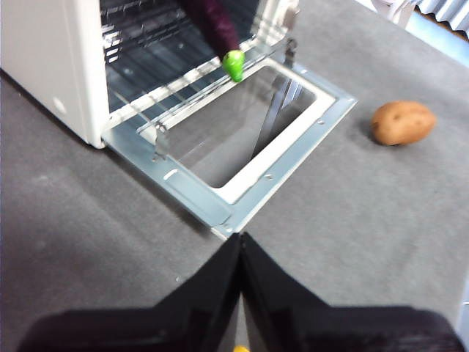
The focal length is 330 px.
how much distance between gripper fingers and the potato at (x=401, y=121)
About 40.6 cm straight-line.
